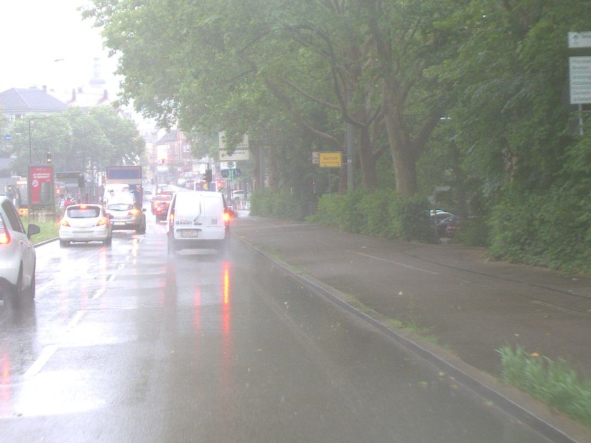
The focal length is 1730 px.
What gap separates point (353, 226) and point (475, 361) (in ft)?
190

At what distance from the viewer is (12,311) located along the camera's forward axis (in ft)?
76.3

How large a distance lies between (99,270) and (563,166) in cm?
2910

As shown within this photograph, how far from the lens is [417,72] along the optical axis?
5460 cm

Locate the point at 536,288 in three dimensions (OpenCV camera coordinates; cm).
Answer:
(346, 96, 2499)

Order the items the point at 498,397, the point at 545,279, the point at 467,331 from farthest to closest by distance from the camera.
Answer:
the point at 545,279 > the point at 467,331 > the point at 498,397

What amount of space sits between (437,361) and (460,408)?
3.17 metres

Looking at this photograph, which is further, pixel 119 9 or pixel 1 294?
pixel 119 9

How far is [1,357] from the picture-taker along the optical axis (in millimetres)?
23145

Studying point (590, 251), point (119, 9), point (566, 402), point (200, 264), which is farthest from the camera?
point (119, 9)

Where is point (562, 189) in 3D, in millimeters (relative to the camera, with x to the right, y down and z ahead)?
(5165, -614, 33688)

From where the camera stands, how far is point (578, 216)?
29844 millimetres

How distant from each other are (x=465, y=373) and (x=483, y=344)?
2.06m

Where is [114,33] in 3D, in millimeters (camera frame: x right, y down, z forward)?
(-6803, -7040, 64781)

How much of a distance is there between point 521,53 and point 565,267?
4.93 metres

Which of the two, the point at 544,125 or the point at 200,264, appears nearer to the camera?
the point at 544,125

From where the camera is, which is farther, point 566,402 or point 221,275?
point 221,275

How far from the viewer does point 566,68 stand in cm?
2926

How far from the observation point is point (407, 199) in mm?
55512

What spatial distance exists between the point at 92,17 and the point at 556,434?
64.9 metres

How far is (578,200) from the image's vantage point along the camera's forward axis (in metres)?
29.9

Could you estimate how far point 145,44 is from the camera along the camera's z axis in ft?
211

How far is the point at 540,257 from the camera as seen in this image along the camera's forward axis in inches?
1280
